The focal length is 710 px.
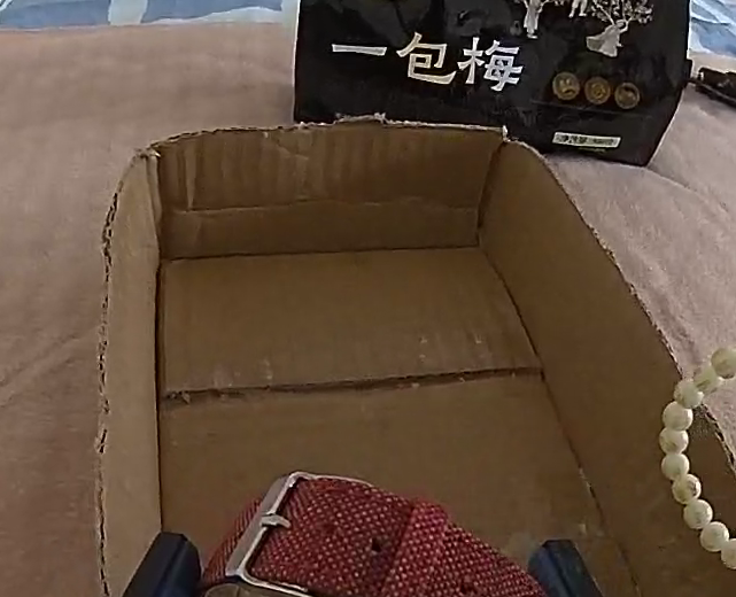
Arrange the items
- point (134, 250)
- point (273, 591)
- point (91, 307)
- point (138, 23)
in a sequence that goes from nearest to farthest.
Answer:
point (273, 591), point (134, 250), point (91, 307), point (138, 23)

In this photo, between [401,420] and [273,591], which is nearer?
[273,591]

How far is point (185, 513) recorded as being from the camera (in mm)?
224

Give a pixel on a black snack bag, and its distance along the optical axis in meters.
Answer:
(493,49), 0.393 meters

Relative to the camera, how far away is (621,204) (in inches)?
15.83

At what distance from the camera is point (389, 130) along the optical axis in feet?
0.99

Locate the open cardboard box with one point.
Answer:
(137, 336)

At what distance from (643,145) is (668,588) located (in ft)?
1.01

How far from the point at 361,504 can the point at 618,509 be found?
0.17 m

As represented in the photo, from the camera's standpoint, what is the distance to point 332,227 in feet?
1.05

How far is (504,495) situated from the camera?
0.799ft

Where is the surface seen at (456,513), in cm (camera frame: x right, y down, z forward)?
(3.1, 7.4, 23.6)

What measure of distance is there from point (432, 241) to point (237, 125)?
154 mm

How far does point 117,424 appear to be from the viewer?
19.1cm

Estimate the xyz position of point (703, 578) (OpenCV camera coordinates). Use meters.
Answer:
(0.105, 0.085, 0.190)

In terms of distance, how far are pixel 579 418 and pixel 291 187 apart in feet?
0.51

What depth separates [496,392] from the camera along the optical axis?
278mm

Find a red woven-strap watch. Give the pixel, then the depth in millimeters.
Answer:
(389, 578), 87 millimeters

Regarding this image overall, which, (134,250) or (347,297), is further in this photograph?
(347,297)

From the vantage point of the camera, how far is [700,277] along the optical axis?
0.36m

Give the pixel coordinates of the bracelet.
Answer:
(691, 501)
